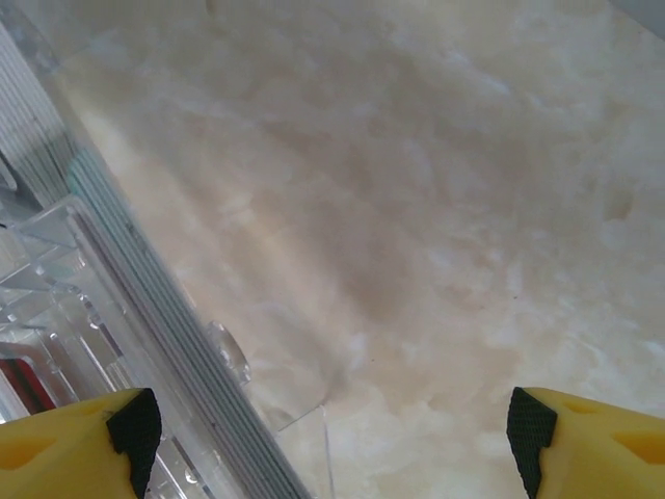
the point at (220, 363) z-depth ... 177mm.
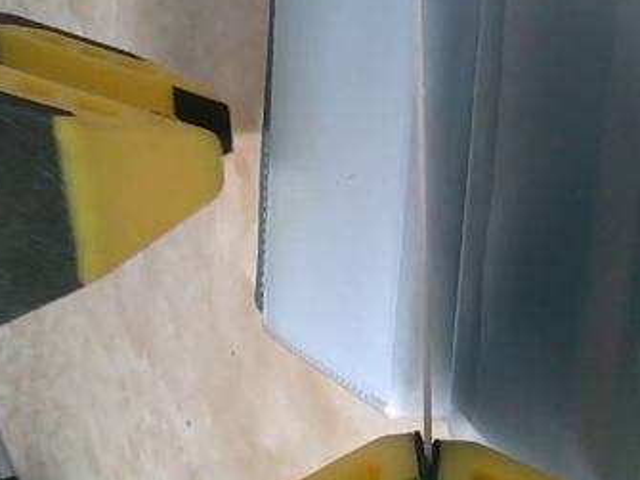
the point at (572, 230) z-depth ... 100mm.
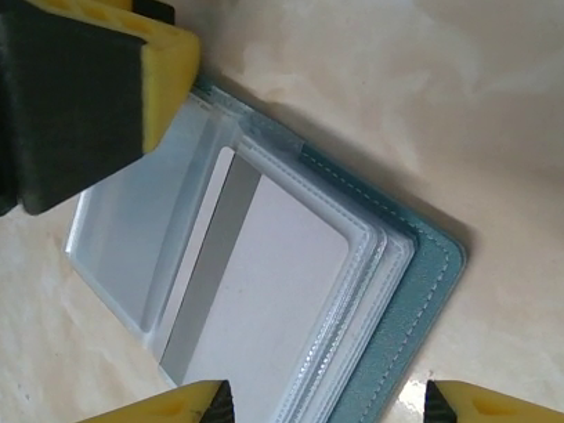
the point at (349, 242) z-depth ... 141mm.
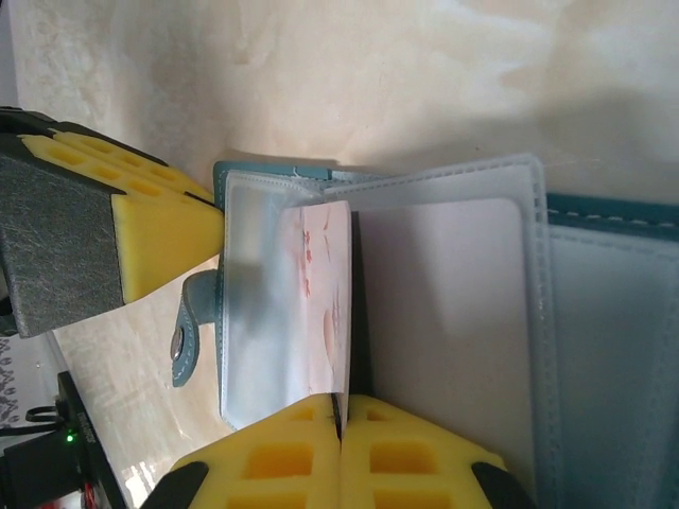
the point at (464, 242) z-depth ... 81mm.
